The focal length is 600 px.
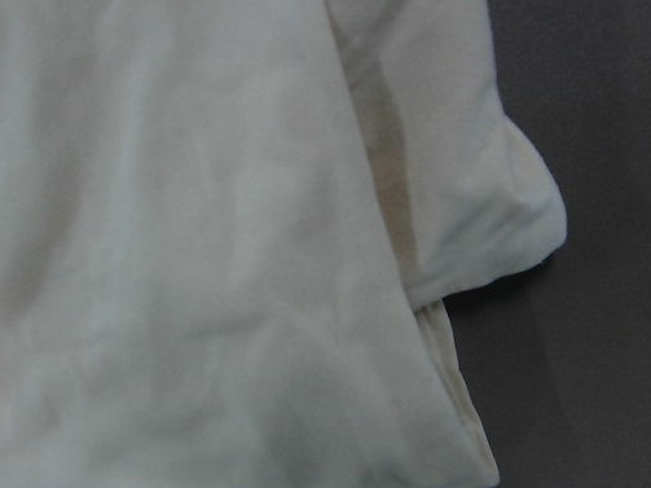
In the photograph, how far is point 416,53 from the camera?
0.14 meters

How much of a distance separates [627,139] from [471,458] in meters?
0.09

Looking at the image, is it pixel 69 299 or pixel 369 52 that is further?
pixel 69 299

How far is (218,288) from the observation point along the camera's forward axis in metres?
0.16

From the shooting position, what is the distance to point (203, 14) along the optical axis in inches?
6.10

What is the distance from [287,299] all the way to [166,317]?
0.04 m

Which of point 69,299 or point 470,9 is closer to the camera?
point 470,9

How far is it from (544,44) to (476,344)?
8.3 centimetres

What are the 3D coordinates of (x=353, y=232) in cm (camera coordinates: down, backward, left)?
(-0.3, -15.3, -0.7)

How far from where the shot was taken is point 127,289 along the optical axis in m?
0.17

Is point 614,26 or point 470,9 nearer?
point 470,9

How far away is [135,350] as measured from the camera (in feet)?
0.54

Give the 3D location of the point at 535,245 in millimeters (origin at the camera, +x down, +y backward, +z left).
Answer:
(0, -150, -52)

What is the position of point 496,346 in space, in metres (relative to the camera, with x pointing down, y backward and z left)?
(0.029, -0.170, -0.048)

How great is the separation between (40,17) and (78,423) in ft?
0.38

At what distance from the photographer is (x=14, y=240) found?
0.562 feet

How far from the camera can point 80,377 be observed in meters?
0.17

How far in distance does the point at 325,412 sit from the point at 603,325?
8.0 cm

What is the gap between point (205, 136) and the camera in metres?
0.16

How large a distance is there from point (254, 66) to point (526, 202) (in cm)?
7.6

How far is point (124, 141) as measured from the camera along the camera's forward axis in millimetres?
163
